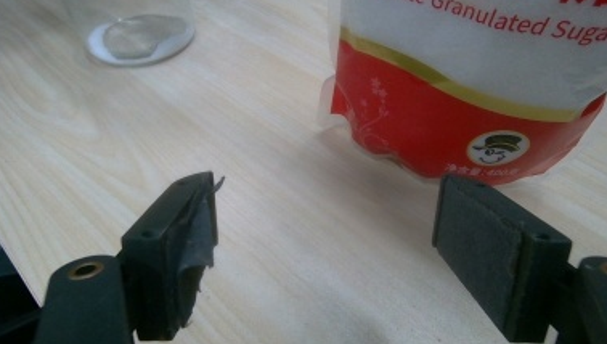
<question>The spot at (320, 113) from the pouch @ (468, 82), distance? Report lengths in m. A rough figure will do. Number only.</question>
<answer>0.10</answer>
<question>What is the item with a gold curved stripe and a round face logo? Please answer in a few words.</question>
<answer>A bag of granulated sugar</answer>
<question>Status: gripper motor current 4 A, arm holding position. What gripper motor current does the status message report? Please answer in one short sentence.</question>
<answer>The reported gripper motor current is 4 A.</answer>
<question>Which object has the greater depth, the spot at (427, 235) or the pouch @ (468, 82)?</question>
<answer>spot at (427, 235)</answer>
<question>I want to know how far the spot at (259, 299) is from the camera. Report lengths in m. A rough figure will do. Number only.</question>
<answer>0.14</answer>
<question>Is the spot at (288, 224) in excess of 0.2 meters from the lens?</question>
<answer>No</answer>
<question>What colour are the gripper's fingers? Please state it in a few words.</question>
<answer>Black or dark grey</answer>
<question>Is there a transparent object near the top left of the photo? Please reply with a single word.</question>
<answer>Yes</answer>
